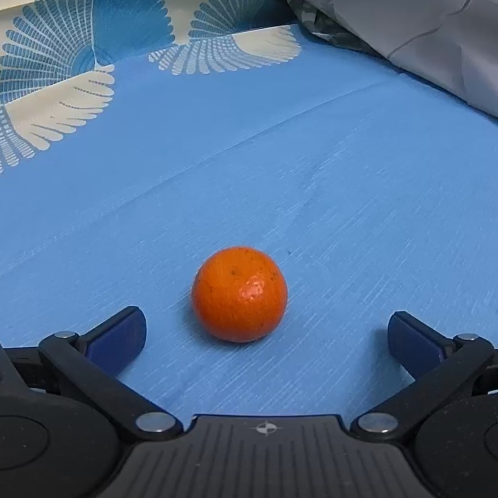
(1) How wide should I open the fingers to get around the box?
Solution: No box in view
(2) What width must the gripper clear to close on the small round orange tangerine?
Solution: 3.6 cm
